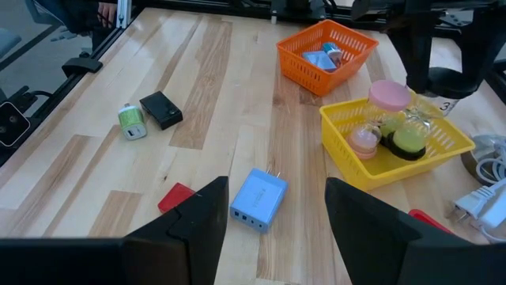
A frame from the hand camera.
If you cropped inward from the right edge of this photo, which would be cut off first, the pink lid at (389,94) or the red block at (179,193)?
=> the pink lid
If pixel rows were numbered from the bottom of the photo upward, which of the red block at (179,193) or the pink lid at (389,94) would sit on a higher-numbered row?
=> the pink lid
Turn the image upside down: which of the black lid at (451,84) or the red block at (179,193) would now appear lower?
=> the black lid
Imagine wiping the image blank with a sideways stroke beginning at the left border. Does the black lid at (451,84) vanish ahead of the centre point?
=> no
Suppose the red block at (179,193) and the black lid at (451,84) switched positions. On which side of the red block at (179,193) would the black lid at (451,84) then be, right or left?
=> left
